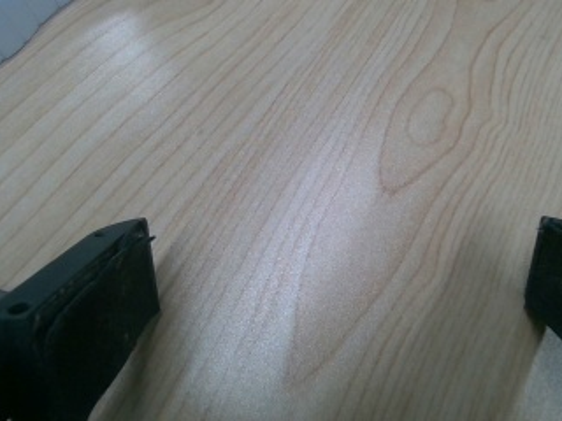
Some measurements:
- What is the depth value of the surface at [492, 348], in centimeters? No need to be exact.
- ~9 cm
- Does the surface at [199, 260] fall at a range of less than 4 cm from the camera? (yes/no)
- No
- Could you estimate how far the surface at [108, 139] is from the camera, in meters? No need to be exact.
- ~0.12 m
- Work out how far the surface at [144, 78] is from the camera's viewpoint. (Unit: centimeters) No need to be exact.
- ~13 cm
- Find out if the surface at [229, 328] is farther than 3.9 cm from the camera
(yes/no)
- Yes
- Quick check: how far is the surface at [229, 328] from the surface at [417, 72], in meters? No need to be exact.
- ~0.10 m
